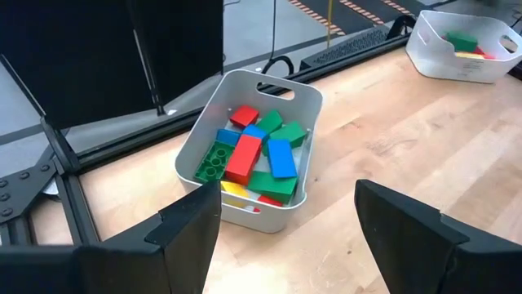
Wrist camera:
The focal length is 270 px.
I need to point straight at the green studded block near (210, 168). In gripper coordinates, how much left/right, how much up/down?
left by 7.8 centimetres and down by 8.2 centimetres
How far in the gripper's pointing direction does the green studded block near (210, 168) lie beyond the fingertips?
approx. 21.2 centimetres
